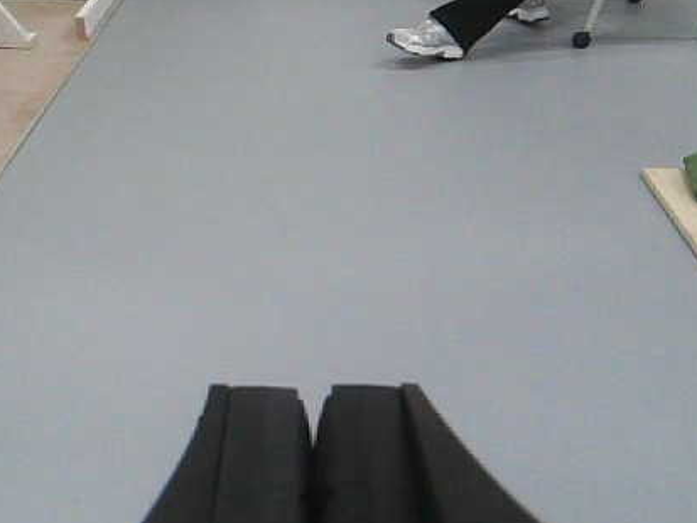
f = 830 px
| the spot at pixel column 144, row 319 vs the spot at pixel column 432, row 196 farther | the spot at pixel column 432, row 196 |
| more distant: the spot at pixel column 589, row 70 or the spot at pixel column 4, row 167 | the spot at pixel column 589, row 70 |
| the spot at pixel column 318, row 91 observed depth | 2.53 m |
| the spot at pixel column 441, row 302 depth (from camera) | 1.66 m |
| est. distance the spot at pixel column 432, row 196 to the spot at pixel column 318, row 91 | 0.70 m |
